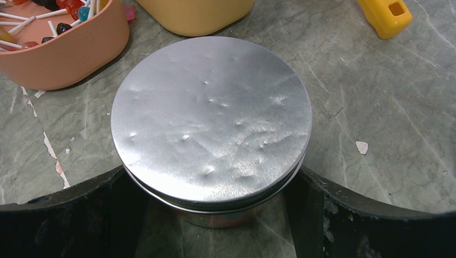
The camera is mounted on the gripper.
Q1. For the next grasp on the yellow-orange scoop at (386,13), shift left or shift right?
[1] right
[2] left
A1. 1

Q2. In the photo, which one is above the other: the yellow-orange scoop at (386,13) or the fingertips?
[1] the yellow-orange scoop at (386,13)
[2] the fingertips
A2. 1

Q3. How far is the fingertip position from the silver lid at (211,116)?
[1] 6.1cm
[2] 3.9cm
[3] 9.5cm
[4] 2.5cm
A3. 1

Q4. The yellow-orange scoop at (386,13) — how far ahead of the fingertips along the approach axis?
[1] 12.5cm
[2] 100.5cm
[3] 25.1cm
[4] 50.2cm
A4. 1

